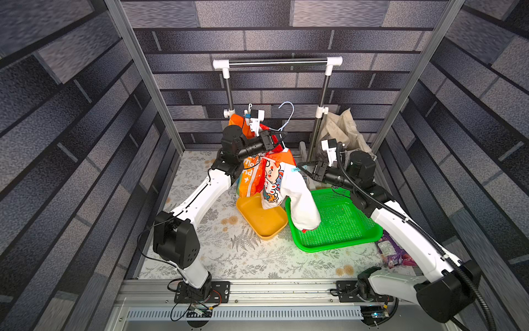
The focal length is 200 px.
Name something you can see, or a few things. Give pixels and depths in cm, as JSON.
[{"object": "aluminium base rail", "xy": [308, 305], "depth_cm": 73.2}, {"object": "purple plastic packet", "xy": [394, 256], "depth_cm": 79.9}]
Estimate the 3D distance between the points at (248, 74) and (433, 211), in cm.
97.9
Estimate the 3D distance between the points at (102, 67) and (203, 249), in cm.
76.1
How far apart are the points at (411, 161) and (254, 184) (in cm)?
74.4
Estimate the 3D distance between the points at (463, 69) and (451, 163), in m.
0.325
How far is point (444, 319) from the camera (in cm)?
40.8
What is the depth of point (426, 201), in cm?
84.5
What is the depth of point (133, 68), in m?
0.835
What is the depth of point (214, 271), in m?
0.806
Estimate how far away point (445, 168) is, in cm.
75.4
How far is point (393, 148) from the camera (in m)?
1.082
